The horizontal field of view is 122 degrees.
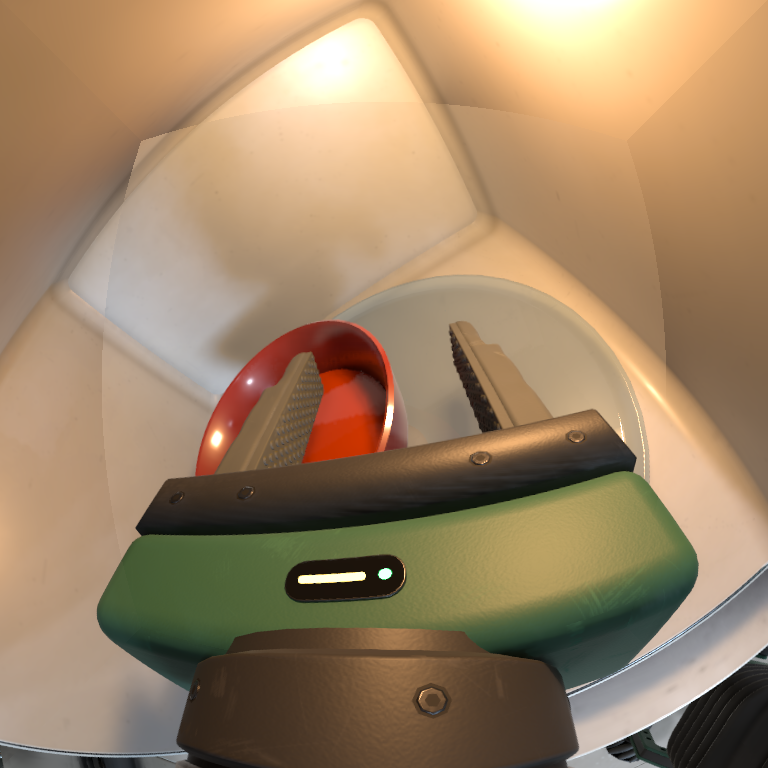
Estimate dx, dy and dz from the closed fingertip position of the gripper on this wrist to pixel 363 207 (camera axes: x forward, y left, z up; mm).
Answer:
(73, 16, 125)

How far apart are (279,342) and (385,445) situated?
4.75 inches

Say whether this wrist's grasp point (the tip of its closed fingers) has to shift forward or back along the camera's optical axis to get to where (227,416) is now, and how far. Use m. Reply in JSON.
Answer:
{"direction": "forward", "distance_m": 0.044}

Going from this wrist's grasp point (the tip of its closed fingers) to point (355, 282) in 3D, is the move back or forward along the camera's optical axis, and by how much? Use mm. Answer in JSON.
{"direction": "forward", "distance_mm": 121}

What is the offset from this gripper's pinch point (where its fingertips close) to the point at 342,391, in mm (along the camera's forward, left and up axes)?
(34, 25, -18)

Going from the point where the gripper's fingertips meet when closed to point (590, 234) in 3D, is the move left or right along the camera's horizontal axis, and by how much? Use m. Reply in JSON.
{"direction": "right", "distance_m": 0.107}

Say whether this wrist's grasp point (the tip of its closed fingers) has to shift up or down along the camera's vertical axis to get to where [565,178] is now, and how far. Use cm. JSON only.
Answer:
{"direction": "up", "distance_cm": 8.8}

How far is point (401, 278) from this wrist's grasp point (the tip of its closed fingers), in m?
0.146

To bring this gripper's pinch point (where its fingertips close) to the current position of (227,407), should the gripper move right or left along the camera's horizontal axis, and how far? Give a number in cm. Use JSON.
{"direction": "left", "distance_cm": 10.7}

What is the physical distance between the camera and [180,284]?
0.257m

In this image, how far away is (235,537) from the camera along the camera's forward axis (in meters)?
0.061

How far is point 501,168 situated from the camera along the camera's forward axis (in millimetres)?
201

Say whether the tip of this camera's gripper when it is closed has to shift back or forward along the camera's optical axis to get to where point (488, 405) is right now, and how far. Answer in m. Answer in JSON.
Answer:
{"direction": "back", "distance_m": 0.078}

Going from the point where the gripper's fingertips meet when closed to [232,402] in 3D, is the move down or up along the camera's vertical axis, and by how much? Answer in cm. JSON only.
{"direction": "down", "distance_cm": 2.6}

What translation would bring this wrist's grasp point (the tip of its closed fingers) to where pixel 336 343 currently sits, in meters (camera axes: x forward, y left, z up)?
(0.031, 0.029, 0.011)

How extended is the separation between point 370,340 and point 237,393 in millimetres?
111

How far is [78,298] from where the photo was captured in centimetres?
22.6

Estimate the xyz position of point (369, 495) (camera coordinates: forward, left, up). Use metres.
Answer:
(0.065, 0.003, -0.021)

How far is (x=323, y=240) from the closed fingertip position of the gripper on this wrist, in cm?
14.1
